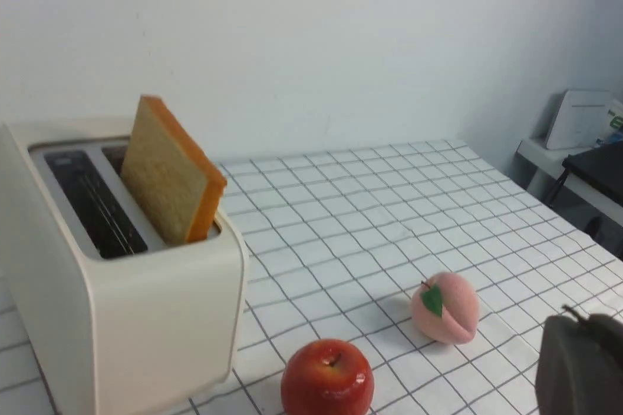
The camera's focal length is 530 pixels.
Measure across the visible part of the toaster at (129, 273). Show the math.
True size ≈ 24.6 cm
Edges: (69, 120), (179, 399)
Size in pixels = √((179 - 69)² + (399 - 120)²) = 300 px
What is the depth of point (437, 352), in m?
0.580
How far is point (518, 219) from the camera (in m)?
0.887
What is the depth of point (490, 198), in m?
0.921
